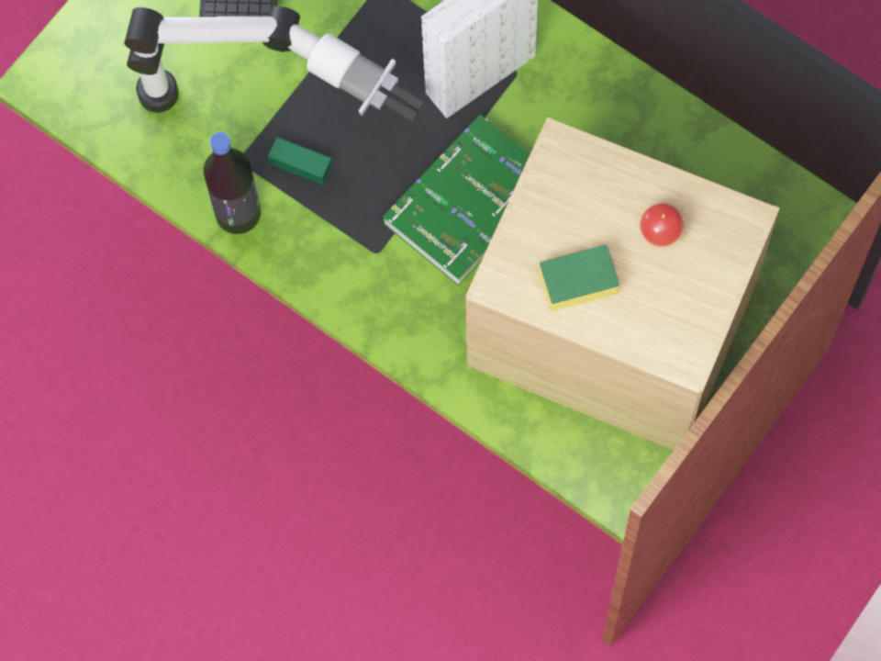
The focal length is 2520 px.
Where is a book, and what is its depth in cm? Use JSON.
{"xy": [460, 200], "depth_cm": 411.8}
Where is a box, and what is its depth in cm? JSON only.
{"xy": [474, 47], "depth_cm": 402.0}
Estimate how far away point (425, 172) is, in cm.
413.6
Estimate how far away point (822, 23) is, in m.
5.03
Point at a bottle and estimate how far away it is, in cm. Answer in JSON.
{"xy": [231, 186], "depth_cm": 395.7}
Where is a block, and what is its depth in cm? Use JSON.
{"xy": [300, 161], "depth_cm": 414.1}
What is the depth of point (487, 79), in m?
4.17
